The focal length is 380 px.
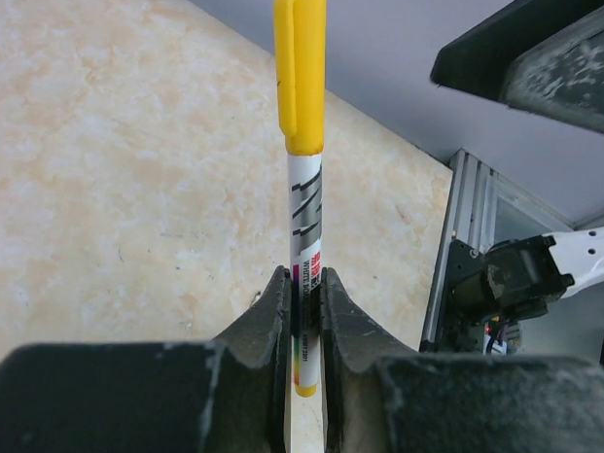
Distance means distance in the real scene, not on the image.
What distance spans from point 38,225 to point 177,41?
1.110 feet

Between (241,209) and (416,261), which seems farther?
(416,261)

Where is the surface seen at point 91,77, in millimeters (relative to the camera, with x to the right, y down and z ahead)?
(-263, -187, 475)

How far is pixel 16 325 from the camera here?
0.330 m

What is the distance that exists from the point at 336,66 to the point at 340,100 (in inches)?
2.79

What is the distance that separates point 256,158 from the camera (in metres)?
0.516

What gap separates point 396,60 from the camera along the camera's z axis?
624 millimetres

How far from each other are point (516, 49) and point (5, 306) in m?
0.415

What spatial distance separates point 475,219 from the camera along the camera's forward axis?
0.633 metres

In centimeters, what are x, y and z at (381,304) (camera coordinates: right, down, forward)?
(10.2, 10.1, 48.6)

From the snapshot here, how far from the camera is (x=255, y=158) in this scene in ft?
1.693

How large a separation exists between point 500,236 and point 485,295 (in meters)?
0.209

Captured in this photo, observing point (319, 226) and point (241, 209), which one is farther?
point (241, 209)

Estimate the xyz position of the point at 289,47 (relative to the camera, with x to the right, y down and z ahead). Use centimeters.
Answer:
(-0.3, -4.3, 9.0)

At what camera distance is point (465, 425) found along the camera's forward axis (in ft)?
0.099

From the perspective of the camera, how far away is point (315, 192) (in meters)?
0.110

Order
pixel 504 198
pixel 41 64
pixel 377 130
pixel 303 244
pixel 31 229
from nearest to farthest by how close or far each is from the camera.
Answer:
pixel 303 244 → pixel 31 229 → pixel 41 64 → pixel 377 130 → pixel 504 198

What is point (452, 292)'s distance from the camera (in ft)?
1.718

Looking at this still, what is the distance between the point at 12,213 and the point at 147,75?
24.8 centimetres

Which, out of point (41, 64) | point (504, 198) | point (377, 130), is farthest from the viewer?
point (504, 198)

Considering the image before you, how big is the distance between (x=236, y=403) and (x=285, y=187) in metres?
0.471

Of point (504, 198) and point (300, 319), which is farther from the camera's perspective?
point (504, 198)

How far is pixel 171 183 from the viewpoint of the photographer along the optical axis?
45.1 cm
